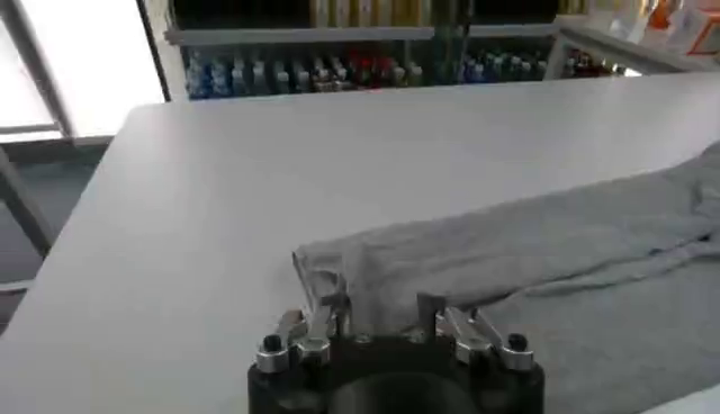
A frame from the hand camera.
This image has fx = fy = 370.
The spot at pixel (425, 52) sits 1.45 m from the camera.
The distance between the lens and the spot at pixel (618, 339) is 0.26 m.
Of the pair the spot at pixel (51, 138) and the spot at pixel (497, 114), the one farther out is the spot at pixel (51, 138).
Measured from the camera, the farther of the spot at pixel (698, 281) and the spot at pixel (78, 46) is the spot at pixel (78, 46).
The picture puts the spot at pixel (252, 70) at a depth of 1.32 m.
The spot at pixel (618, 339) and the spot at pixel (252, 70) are 1.34 m apart.
